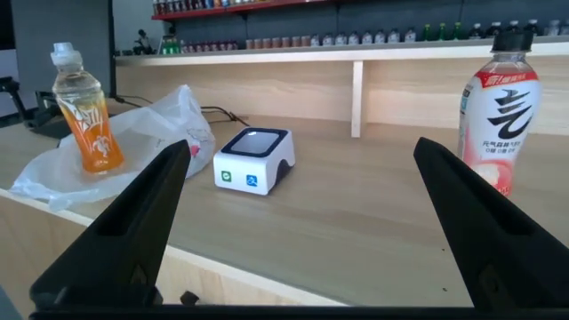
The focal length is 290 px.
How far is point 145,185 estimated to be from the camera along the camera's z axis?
9.2cm

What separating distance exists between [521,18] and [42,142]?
2.431 m

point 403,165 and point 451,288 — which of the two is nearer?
point 451,288

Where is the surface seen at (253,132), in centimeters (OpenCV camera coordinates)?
(-5.1, -5.1, 50.3)

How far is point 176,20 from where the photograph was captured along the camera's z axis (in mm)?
2595

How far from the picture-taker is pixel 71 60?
18.38 inches

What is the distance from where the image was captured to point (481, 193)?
8.9 cm

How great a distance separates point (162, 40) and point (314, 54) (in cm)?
261.2

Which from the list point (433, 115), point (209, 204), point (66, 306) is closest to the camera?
point (66, 306)

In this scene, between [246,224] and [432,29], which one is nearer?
[246,224]

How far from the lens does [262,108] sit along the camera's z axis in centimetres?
82.0

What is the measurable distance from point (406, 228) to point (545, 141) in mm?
384

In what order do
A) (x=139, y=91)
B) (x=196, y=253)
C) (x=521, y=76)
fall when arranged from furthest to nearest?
(x=139, y=91), (x=196, y=253), (x=521, y=76)

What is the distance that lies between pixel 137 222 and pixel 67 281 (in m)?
0.020

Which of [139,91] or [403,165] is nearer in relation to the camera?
[403,165]

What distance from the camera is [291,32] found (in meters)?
2.340

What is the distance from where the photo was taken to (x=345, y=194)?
1.398 feet

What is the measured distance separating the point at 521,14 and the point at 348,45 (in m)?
1.826

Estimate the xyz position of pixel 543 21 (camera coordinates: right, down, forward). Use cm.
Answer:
(152.4, -83.1, 170.8)

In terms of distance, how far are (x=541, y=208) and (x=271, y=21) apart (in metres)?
2.349

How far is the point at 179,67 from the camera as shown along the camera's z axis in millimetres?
883

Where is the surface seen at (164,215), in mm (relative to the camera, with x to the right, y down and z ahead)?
(-38, 17, 92)

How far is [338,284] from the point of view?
28.9 cm
